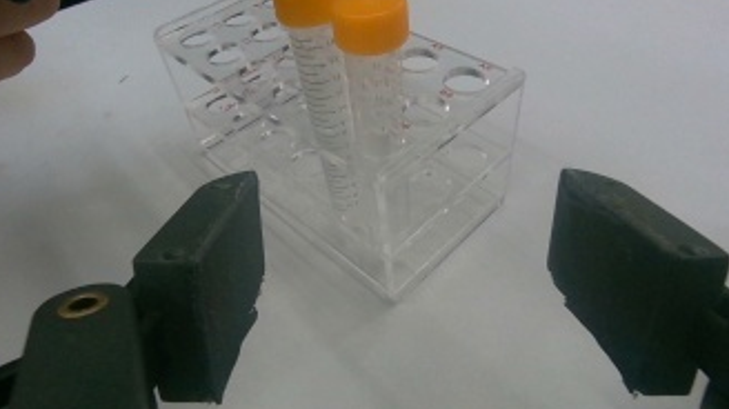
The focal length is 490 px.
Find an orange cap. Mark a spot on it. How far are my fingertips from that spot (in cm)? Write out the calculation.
Where the fingertips would meet: at (411, 236), depth ≈ 11.2 cm
Orange cap: at (367, 12), depth ≈ 12.4 cm
Ahead = object depth − fingertip depth = 12.4 − 11.2 = 1.2 cm
Right of the fingertips ≈ -1.0 cm
Down from the fingertips ≈ -5.7 cm
Total distance = √(ahead² + right² + down²) = √(1.2² + (-1.0)² + (-5.7)²) = 5.9 cm
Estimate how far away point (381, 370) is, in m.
0.186
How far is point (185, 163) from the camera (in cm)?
27.7
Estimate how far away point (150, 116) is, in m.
0.310
